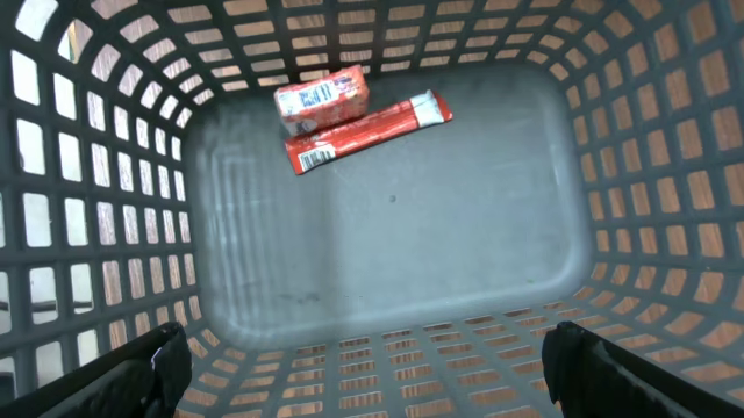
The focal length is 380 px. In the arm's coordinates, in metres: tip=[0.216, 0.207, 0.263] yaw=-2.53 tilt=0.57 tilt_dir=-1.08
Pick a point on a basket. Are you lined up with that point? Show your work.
Basket: at (367, 282)
Going straight down, the gripper lands at: (350, 277)
Offset right in the picture ≈ 0.017 m
Offset up in the picture ≈ -0.004 m
Picture right, in the arm's axes = (cos(yaw), sin(yaw)) = (cos(-2.53), sin(-2.53)) = (-0.819, -0.574)
Picture up, in the arm's axes = (-sin(yaw), cos(yaw)) = (0.574, -0.819)
Move = offset right * picture right + offset up * picture up = 0.017 * (-0.819, -0.574) + (-0.004) * (0.574, -0.819) = (-0.016, -0.006) m
Target = tip + move = (0.216, 0.207) + (-0.016, -0.006) = (0.200, 0.201) m
Distance to move = sqrt((-0.016)^2 + (-0.006)^2) = 0.017 m
Lined up (within 0.02 m)? 0.017 < 0.02, so yes
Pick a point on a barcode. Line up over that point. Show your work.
Barcode: at (316, 156)
Going straight down, the gripper lands at: (350, 277)
Offset right in the picture ≈ -0.032 m
Offset up in the picture ≈ 0.109 m
Picture right, in the arm's axes = (cos(yaw), sin(yaw)) = (cos(-2.53), sin(-2.53)) = (-0.819, -0.574)
Picture up, in the arm's axes = (-sin(yaw), cos(yaw)) = (0.574, -0.819)
Move = offset right * picture right + offset up * picture up = -0.032 * (-0.819, -0.574) + 0.109 * (0.574, -0.819) = (0.089, -0.071) m
Target = tip + move = (0.216, 0.207) + (0.089, -0.071) = (0.305, 0.136) m
Distance to move = sqrt(0.089^2 + (-0.071)^2) = 0.114 m
Lined up before the move (within 0.02 m)? 0.114 >= 0.02, so no
